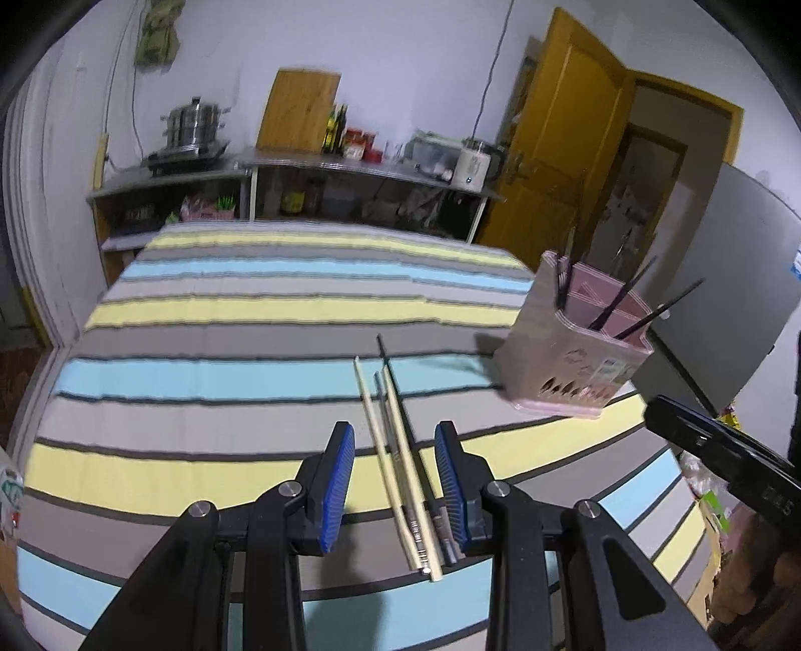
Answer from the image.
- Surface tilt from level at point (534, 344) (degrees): 88 deg
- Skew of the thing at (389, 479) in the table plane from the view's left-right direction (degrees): 74 deg
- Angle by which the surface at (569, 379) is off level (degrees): 89 deg
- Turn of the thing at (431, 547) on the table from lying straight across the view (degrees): 78 deg
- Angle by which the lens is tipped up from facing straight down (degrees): 54 deg
